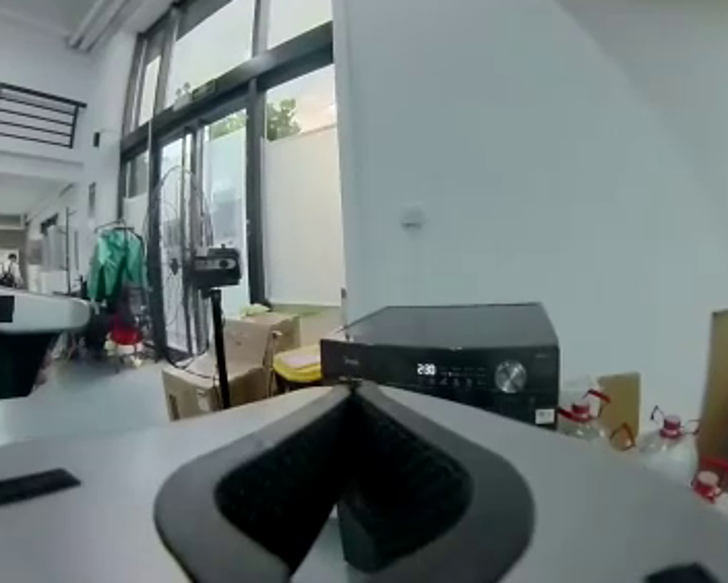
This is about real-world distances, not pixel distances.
Query: Compute the norm of the vector from the spot at pixel (224, 118) to the spot at pixel (617, 404). Reply in plain English.
Result: Close to 3.40 m.
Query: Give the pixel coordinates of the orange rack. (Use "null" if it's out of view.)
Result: null
Query: Between the dial at pixel (509, 375) and the spot at pixel (346, 358), how far is it? Reply in plain English. (Use "null" if it's out of view.)
Result: Somewhere around 0.41 m.
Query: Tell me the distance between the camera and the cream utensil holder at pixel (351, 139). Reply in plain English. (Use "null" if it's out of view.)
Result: null
